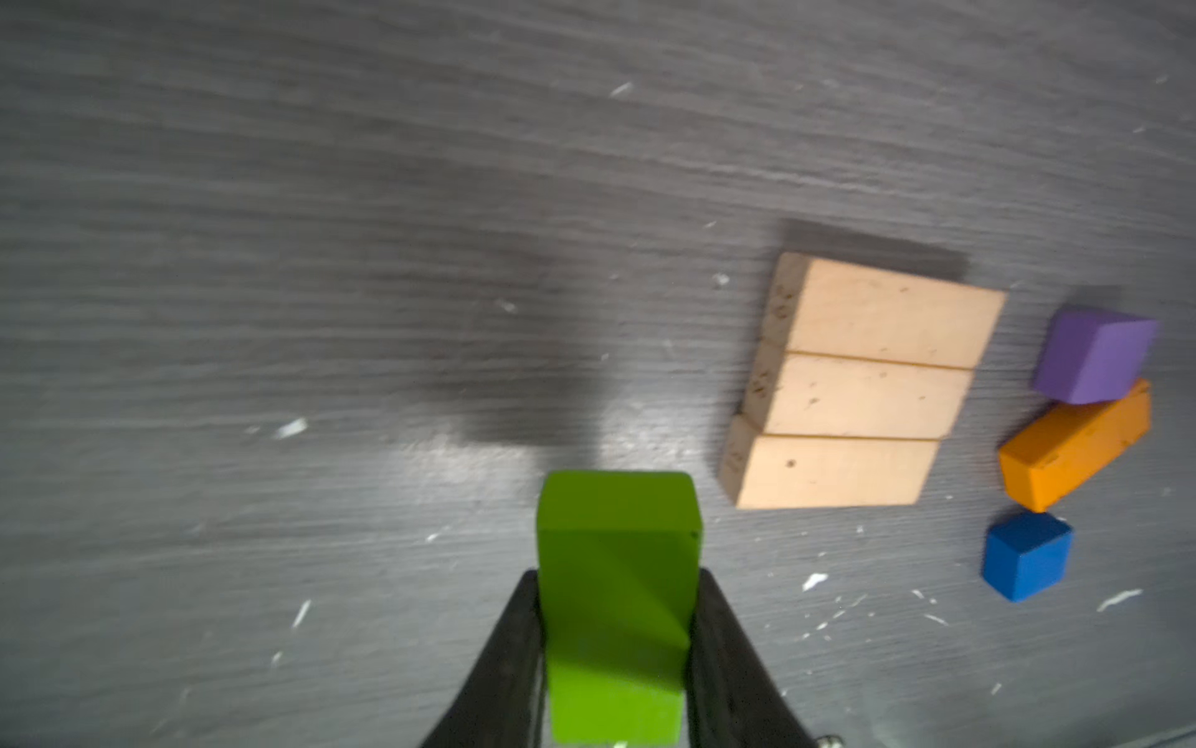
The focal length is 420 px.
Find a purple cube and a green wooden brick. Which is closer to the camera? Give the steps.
Purple cube: pixel (1094, 354), depth ≈ 15.0 cm
Green wooden brick: pixel (616, 523), depth ≈ 6.9 cm
Compare the depths: 6.9 < 15.0
Closer to the camera: green wooden brick
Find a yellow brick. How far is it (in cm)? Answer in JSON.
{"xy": [841, 310], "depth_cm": 11.8}
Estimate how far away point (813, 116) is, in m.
0.113
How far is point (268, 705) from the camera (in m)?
0.130
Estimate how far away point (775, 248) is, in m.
0.123
